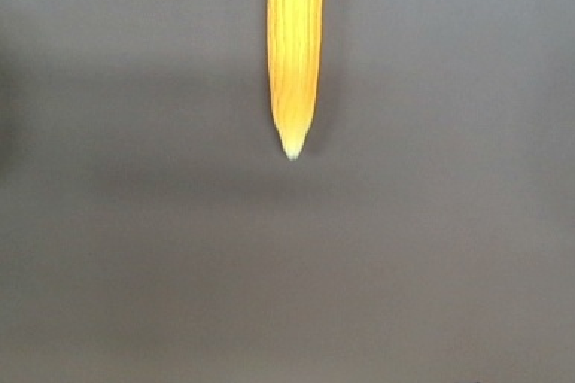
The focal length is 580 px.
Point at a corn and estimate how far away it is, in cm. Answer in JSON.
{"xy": [294, 9], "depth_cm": 52.8}
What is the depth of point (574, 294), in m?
0.633
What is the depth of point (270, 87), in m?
0.564
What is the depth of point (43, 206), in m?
0.646
